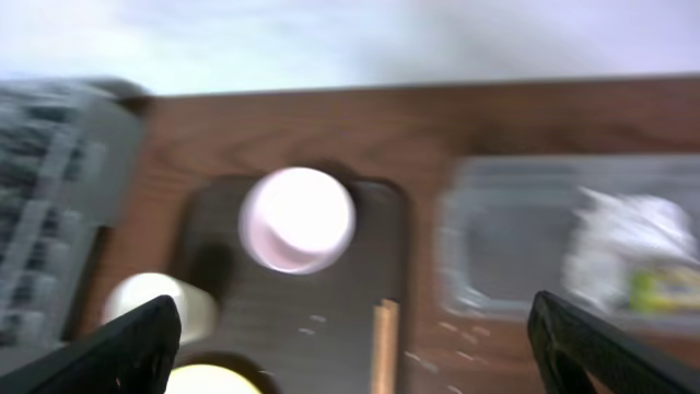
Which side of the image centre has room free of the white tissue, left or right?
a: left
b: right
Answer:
a: left
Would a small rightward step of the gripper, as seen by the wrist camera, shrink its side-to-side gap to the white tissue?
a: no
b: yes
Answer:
b: yes
